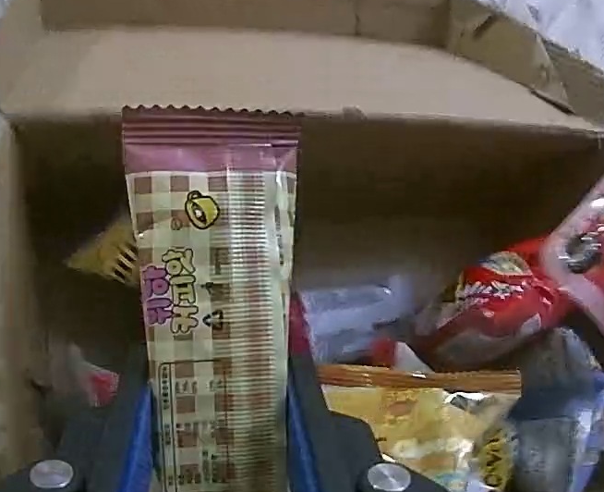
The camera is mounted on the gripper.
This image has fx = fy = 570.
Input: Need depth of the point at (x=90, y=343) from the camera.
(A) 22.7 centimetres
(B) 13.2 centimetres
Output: (A) 22.7 centimetres
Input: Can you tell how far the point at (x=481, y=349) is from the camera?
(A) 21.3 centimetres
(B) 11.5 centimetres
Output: (A) 21.3 centimetres
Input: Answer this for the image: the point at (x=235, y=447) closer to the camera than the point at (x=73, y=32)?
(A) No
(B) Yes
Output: (B) Yes
